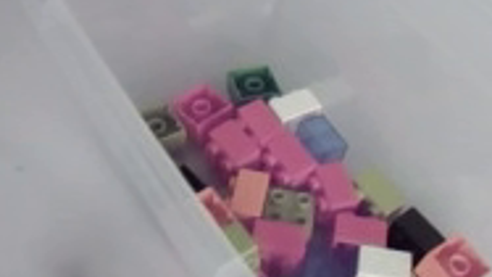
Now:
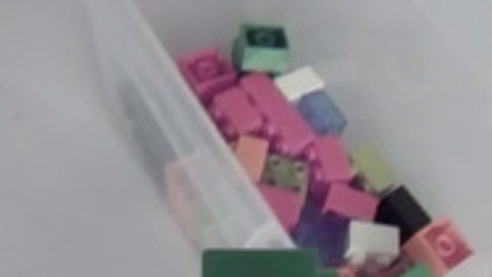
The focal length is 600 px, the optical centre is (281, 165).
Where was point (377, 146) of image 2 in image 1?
[381, 167]
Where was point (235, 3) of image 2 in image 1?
[228, 35]
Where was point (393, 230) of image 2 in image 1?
[405, 255]
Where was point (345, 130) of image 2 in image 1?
[347, 153]
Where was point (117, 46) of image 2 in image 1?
[82, 91]
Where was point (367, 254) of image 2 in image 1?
out of view
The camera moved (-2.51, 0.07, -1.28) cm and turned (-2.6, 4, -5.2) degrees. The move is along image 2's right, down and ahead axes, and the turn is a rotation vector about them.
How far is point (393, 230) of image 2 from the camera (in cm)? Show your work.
Same point in image 1: (405, 255)
Lens distortion: small
Without the rotation = (405, 255) rotated by (2.6, -4, 5.2) degrees = (354, 235)
Parallax in x = 354 - 393 = -39 px
Pixels from centre = 354 - 281 = 73 px
Depth = (focal length * move right - pixels from centre * move ahead) / parallax = (600 * (-2.51) - 73 * (-1.28)) / (-39) = (-1506 - (-93.44)) / (-39) = -1412.56 / (-39) = 36.2 cm
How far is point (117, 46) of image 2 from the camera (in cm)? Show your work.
Same point in image 1: (82, 91)
Lens distortion: too large to triangulate
Estimated depth ≈ 23.8 cm
